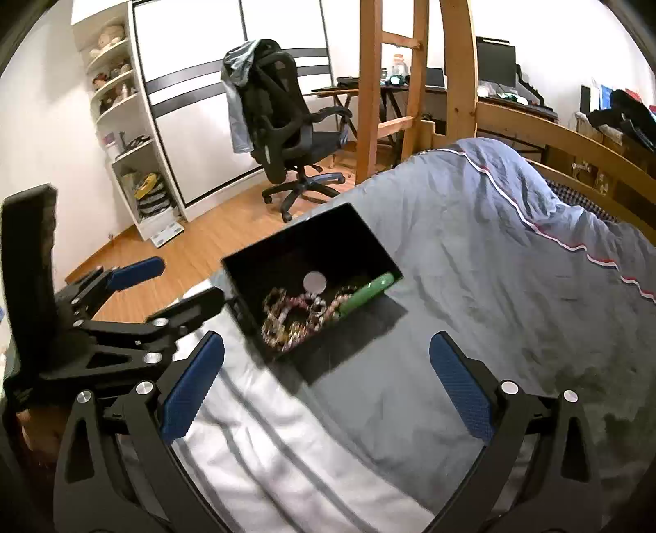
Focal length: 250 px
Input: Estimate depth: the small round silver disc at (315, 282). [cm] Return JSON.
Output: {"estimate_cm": 32.6}
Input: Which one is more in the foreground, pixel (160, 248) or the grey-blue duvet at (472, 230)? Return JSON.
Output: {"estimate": "grey-blue duvet at (472, 230)"}
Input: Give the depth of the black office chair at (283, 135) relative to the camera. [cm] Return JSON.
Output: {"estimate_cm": 119.3}
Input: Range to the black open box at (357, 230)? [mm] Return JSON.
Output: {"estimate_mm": 316}
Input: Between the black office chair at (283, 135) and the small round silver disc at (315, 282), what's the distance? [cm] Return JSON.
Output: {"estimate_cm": 113.6}
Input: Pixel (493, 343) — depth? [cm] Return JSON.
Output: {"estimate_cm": 24.3}
